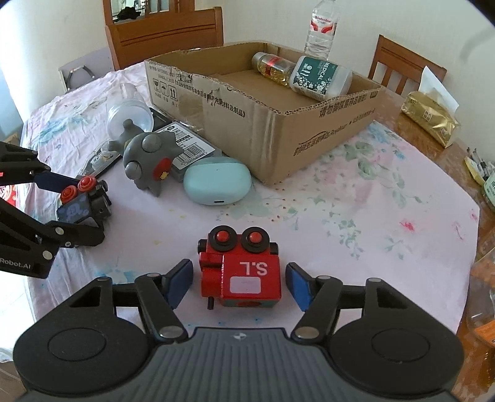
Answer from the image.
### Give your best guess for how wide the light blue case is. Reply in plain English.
It's about 2.3 inches across.

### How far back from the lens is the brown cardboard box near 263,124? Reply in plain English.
Roughly 6.4 inches.

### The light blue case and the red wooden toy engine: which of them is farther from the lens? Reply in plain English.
The more distant is the light blue case.

